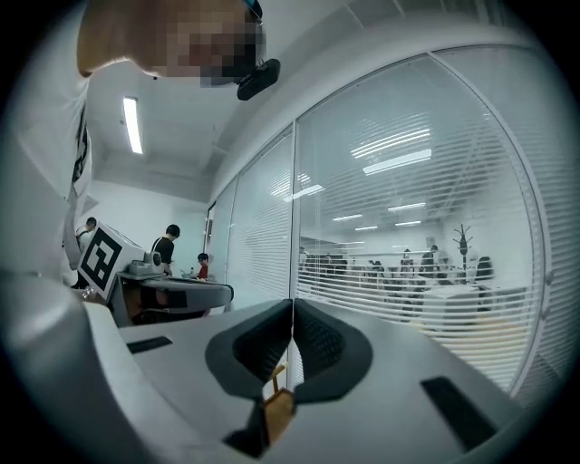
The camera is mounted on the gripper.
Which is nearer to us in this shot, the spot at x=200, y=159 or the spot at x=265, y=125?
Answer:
the spot at x=265, y=125
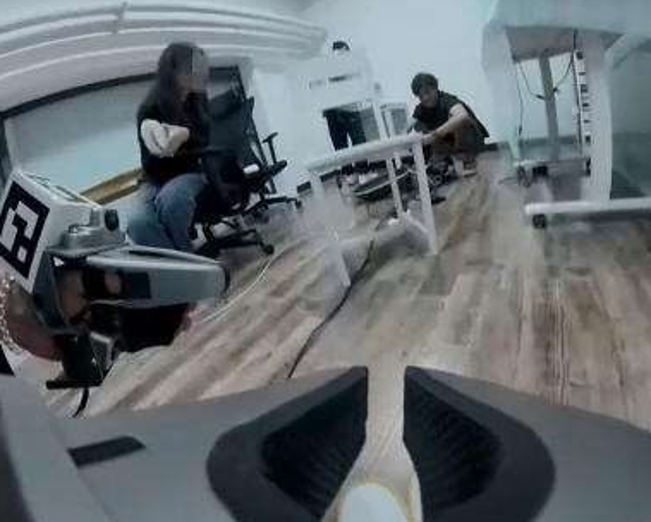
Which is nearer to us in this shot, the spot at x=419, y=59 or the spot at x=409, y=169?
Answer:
the spot at x=409, y=169
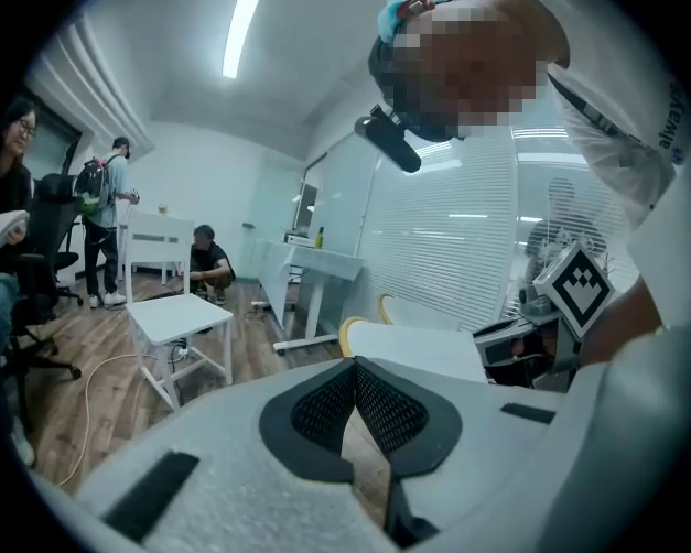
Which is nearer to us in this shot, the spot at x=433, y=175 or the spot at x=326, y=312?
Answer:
the spot at x=433, y=175
